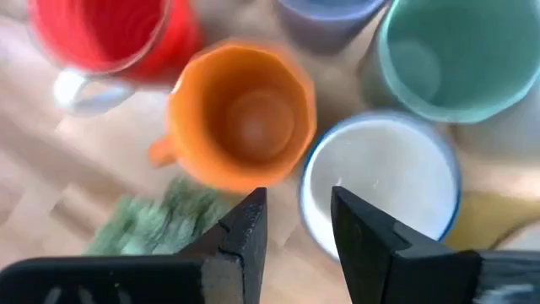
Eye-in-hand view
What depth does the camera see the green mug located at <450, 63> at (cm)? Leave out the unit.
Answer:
21.8
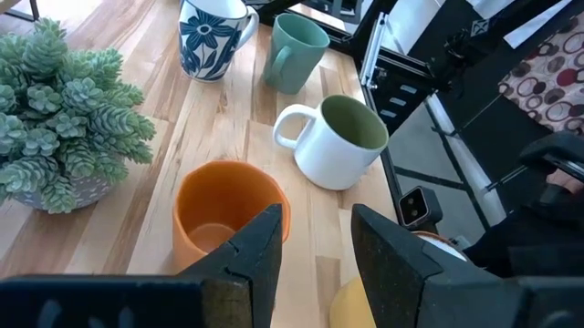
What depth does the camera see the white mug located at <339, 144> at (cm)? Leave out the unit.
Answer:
33.9
